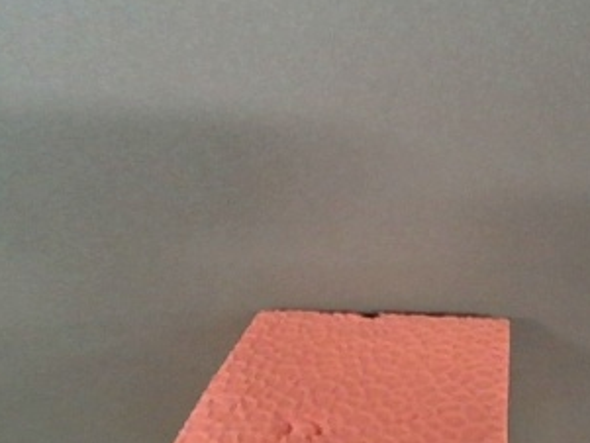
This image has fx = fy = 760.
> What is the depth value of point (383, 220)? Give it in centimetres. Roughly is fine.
17
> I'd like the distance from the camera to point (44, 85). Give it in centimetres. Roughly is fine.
18
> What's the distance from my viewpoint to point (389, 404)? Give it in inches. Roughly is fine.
5
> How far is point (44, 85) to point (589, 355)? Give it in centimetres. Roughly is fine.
14
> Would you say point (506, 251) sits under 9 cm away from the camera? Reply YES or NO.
NO
